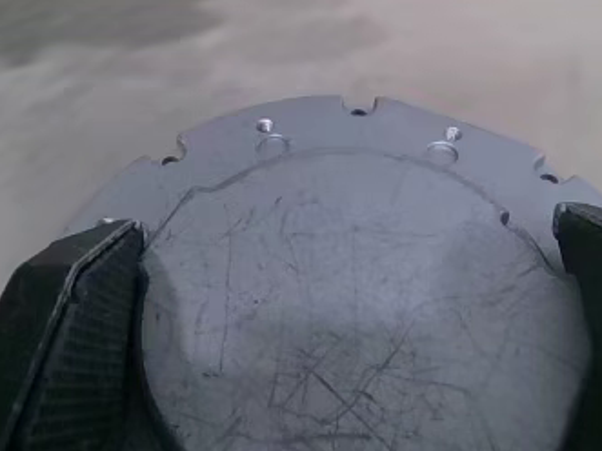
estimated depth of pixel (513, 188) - 11.0cm
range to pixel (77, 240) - 9.2cm
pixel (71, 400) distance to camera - 7.3cm
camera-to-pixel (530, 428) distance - 8.4cm
